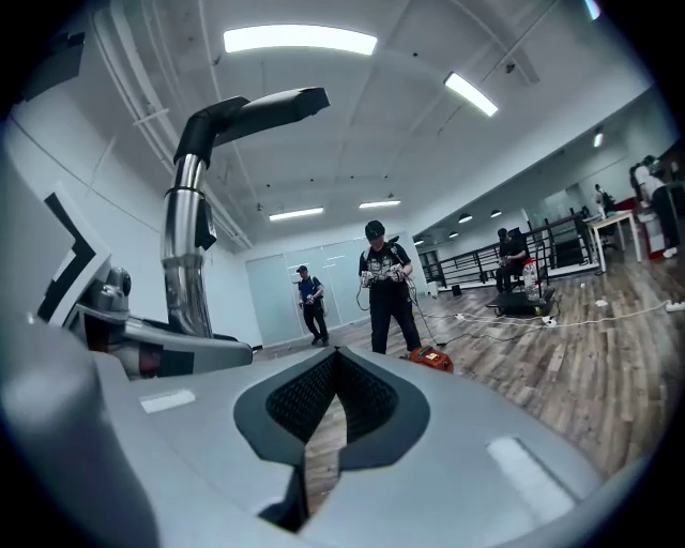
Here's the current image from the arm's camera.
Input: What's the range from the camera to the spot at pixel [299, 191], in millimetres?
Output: 3915 mm
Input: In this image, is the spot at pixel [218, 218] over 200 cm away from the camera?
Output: yes
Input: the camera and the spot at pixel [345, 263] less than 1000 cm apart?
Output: yes
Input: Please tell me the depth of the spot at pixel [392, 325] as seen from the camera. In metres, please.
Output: 3.092 m
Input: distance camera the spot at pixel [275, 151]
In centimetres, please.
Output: 255.3 cm
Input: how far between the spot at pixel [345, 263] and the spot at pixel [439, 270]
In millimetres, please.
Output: 3153 mm
